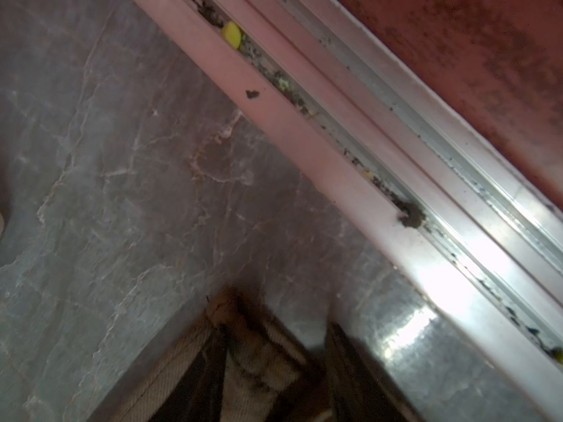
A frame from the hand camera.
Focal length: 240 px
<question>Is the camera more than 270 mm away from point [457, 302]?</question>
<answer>No</answer>
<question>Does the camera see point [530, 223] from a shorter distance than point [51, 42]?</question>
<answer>No</answer>
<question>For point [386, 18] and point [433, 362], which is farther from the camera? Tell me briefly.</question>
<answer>Point [386, 18].</answer>
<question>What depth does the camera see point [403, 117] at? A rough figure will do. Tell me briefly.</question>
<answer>Roughly 136 mm from the viewpoint.</answer>
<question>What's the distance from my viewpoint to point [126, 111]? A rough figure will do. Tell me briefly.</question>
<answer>Estimated at 98 mm.</answer>
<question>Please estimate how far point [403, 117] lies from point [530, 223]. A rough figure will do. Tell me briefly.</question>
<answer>Straight line: 86 mm.</answer>
